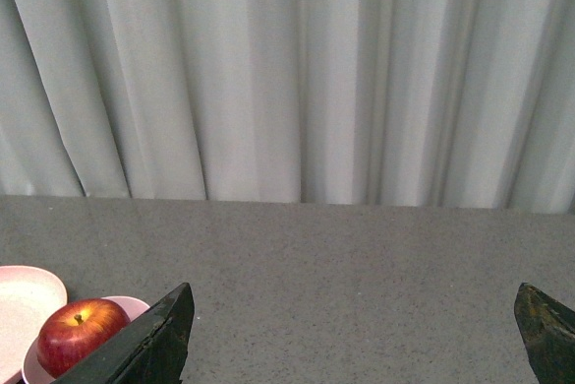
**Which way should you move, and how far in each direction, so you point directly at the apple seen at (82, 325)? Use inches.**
8.6 inches to the left and 7.9 inches down.

